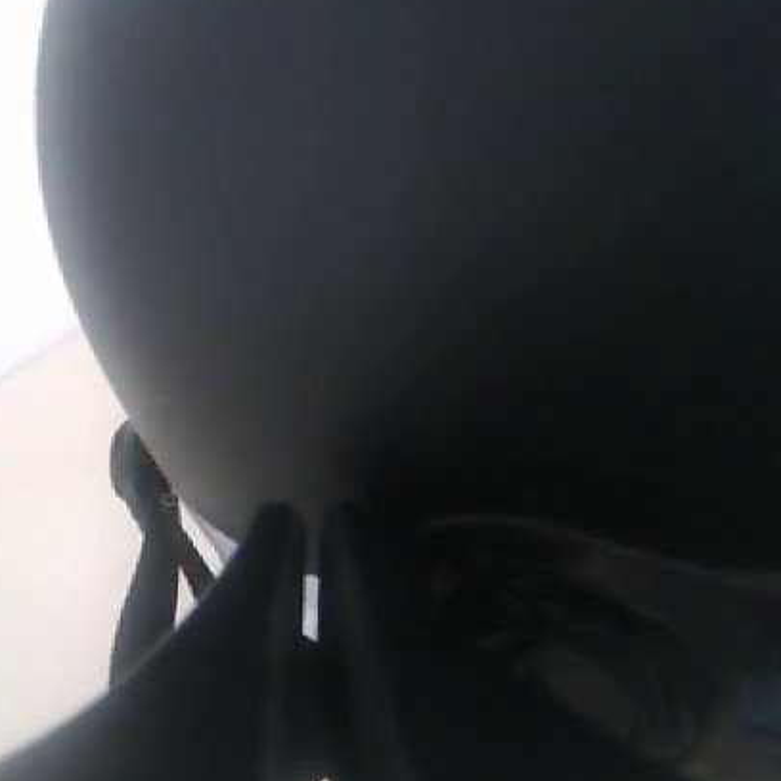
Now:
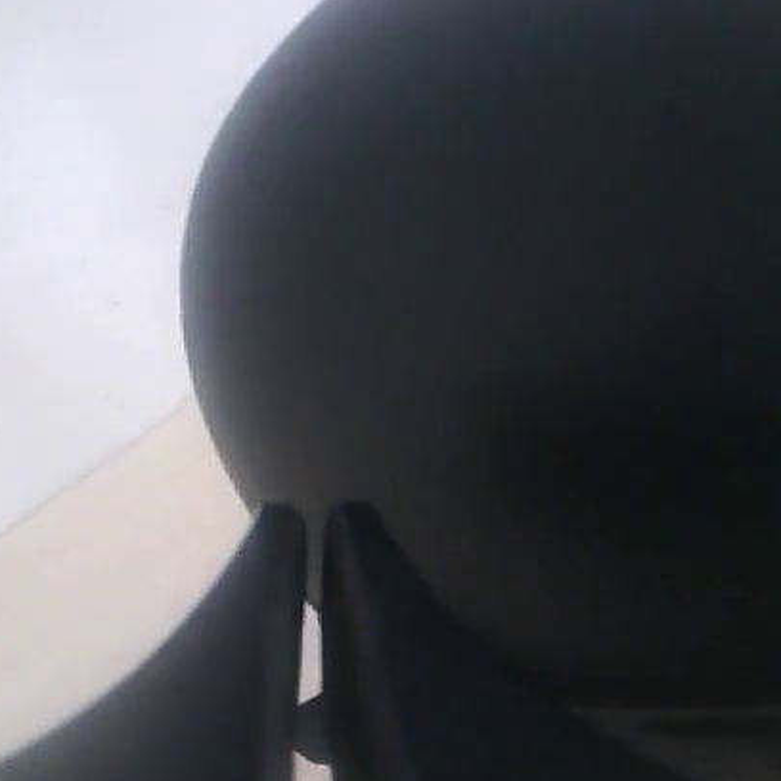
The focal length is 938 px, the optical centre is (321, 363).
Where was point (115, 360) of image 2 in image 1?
[24, 242]
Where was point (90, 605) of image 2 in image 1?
out of view
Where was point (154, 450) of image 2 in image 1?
[68, 341]
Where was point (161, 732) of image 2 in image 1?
on the gripper
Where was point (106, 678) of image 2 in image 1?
[10, 575]
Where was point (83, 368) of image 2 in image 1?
out of view
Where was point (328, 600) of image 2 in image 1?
on the gripper
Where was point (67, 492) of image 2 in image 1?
out of view
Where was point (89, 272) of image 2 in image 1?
out of view
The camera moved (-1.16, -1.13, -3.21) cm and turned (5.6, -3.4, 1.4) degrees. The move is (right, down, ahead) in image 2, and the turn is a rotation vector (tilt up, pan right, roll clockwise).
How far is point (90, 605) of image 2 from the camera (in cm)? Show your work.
In image 1: out of view, so can't triangulate
Estimated depth ≈ 58.9 cm
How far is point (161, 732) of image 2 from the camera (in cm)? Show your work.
In image 1: it moves with the camera, so can't triangulate
Estimated depth ≈ 6.5 cm
